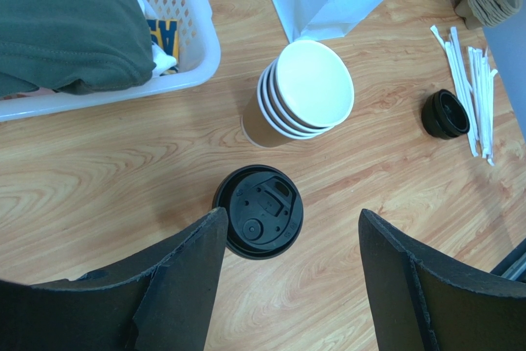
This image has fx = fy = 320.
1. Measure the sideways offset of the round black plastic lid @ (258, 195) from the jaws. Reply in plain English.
Compared with the fingertips, the round black plastic lid @ (258, 195) sits off to the side by 0.03 m left.
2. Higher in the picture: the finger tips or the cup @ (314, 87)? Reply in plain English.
The cup @ (314, 87) is higher in the picture.
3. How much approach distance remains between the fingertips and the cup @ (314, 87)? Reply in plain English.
To be level with the cup @ (314, 87), the gripper must still advance 0.18 m.
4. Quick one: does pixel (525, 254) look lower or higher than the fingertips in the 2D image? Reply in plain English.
In the 2D image, pixel (525, 254) appears lower than the fingertips.
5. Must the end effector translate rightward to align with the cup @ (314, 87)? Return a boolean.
True
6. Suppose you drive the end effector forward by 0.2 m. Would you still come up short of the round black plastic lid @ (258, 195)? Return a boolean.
False
